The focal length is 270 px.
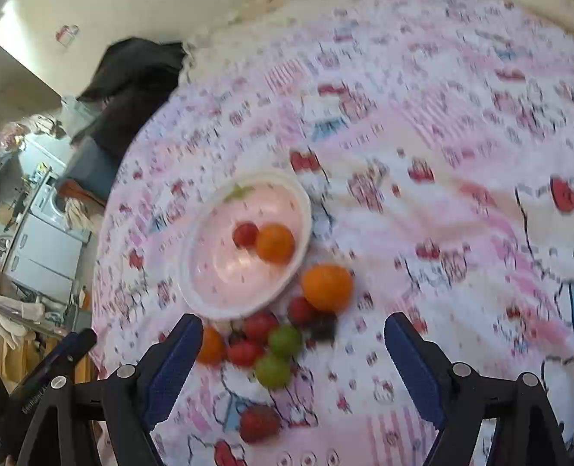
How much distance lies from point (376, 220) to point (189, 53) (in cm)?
140.4

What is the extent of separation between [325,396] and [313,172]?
23.9 centimetres

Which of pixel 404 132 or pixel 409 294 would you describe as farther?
pixel 404 132

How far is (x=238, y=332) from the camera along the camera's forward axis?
0.858ft

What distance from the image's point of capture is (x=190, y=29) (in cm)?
112.7

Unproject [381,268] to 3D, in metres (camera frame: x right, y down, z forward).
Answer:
(0.082, 0.030, 0.220)

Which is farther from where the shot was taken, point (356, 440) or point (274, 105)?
point (274, 105)

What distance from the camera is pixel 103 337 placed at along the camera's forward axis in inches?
14.64

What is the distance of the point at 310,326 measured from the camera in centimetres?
22.6

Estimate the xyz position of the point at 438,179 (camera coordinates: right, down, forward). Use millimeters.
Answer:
(145, -52, 222)

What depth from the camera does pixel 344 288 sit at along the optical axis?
0.214 m

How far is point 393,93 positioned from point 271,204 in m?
0.224

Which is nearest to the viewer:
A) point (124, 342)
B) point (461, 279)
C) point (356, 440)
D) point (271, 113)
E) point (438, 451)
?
point (438, 451)

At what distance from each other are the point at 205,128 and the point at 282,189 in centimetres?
32.4

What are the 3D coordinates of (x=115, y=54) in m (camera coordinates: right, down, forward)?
(-0.875, -0.918, 0.910)

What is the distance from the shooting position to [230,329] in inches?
11.04

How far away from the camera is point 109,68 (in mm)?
883

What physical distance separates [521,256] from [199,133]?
0.585 m

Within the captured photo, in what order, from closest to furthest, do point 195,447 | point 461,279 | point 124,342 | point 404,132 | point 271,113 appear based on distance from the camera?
point 461,279
point 195,447
point 404,132
point 124,342
point 271,113

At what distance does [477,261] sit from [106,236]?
0.615 m

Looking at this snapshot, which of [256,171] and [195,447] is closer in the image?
[195,447]

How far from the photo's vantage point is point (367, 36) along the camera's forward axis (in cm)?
41.1

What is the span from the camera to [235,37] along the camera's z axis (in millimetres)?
937
